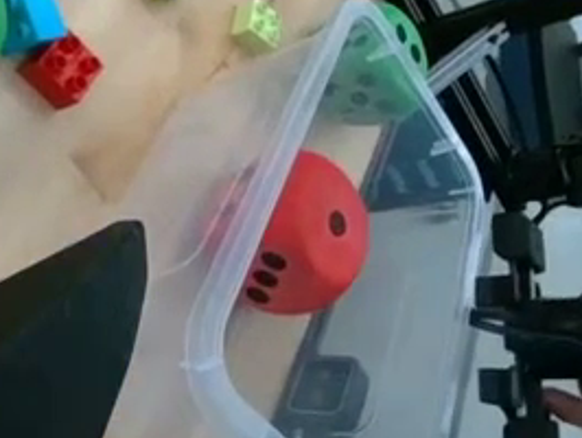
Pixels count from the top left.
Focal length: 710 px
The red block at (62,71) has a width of 36 millimeters.
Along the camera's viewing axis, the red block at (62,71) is 382 millimeters out.
